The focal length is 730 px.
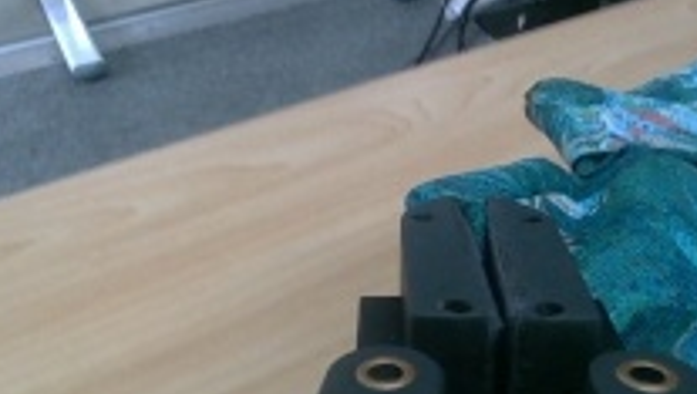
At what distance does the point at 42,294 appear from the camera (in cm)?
34.9

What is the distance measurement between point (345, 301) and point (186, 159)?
5.27 inches

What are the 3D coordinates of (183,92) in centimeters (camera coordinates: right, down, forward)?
(-33.2, -21.1, 152.7)

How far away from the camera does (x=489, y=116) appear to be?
45.0 centimetres

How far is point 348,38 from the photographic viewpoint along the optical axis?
168.3 cm

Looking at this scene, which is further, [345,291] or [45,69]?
[45,69]

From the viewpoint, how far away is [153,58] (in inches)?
63.39

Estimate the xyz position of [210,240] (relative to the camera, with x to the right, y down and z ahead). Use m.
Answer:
(-0.069, 0.022, 0.374)

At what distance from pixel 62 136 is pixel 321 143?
44.12 inches

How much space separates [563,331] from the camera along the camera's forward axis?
0.08 metres

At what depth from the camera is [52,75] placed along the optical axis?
1562mm

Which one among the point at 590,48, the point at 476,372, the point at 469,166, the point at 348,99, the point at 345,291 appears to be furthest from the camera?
the point at 590,48

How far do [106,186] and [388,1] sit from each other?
1.49 meters

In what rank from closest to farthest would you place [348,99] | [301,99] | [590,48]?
[348,99]
[590,48]
[301,99]

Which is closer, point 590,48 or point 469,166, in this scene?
point 469,166

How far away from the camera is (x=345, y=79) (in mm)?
1570

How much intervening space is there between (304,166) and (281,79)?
1179 millimetres

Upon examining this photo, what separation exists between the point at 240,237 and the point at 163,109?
1.17 meters

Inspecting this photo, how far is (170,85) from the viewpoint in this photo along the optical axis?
1.54 meters

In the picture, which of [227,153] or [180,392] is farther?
[227,153]

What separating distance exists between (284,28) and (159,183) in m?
1.36

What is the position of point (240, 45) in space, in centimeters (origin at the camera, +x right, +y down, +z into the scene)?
(-23.5, -33.4, 165.3)

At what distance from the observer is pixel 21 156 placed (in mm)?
1376
